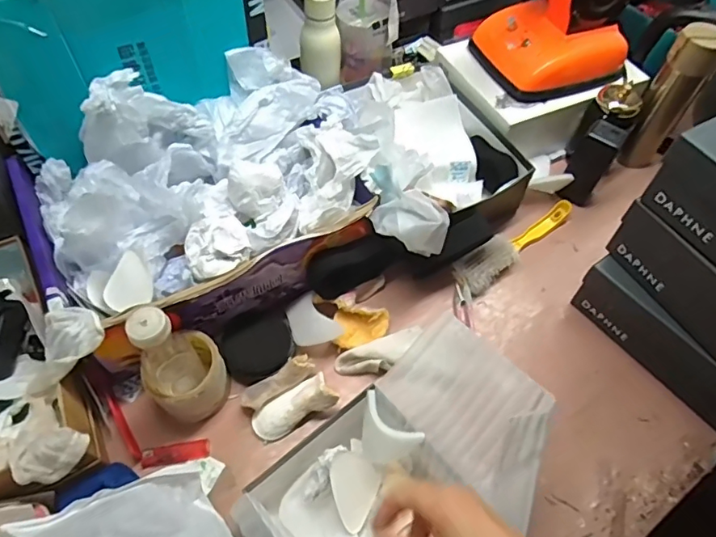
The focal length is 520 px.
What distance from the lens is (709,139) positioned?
51.0cm

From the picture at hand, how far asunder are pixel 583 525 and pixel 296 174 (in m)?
0.551

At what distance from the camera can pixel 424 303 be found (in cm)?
75.5

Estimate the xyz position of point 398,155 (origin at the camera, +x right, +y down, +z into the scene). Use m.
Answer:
(0.057, -0.161, 0.739)

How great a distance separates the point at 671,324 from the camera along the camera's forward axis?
627 millimetres

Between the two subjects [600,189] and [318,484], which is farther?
[600,189]

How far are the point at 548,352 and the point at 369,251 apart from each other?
10.97 inches

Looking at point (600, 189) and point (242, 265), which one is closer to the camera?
point (242, 265)

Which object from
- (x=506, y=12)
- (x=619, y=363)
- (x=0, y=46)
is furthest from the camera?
(x=506, y=12)

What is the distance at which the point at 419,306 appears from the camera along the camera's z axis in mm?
756

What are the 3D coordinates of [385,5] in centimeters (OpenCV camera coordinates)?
(4.4, -42.3, 83.0)

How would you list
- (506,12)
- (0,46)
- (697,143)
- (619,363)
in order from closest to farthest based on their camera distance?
(697,143)
(0,46)
(619,363)
(506,12)

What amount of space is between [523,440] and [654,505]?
0.848 ft

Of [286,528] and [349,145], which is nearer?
[286,528]

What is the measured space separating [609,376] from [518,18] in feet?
1.870

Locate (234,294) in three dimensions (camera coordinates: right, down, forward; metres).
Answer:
(-0.153, 0.033, 0.642)

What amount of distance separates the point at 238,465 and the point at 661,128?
0.825 m

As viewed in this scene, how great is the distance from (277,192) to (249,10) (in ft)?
0.814

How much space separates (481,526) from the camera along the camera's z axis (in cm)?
35.7

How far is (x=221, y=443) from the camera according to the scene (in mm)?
631

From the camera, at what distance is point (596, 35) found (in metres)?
0.846

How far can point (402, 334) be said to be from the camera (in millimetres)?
706

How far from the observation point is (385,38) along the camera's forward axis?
84.6cm
